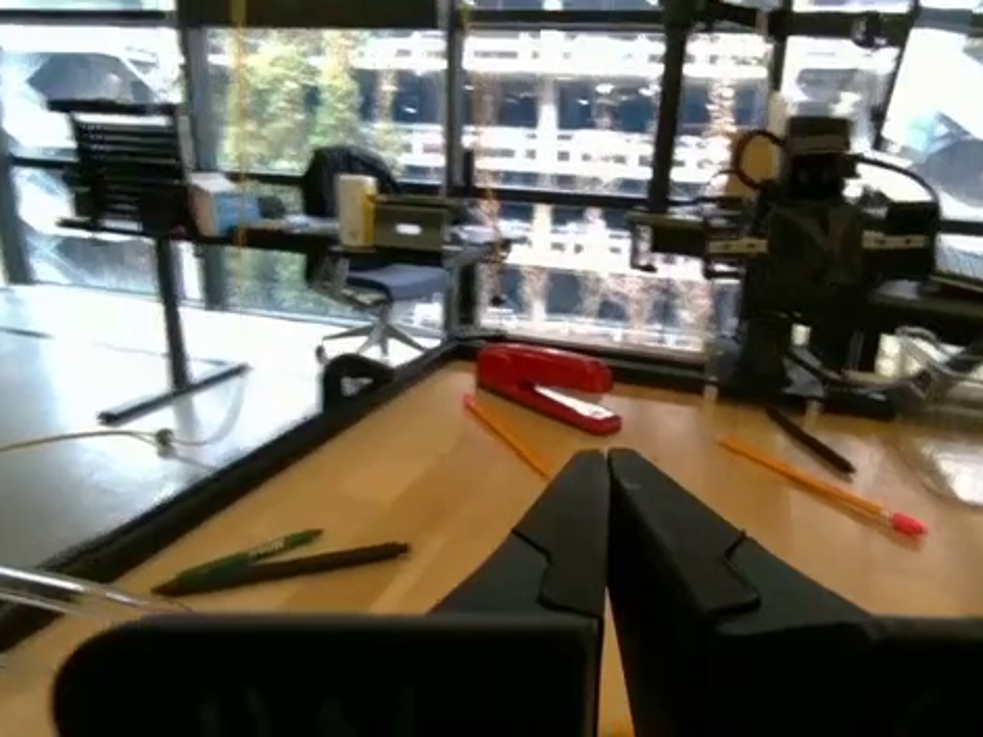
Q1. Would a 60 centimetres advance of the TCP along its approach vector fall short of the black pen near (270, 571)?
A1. no

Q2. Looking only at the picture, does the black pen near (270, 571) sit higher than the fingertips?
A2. no

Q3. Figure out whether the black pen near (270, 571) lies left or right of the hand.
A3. left

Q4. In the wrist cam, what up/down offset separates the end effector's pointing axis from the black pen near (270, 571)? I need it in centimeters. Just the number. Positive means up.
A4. -19.9

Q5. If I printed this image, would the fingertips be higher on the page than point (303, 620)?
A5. yes

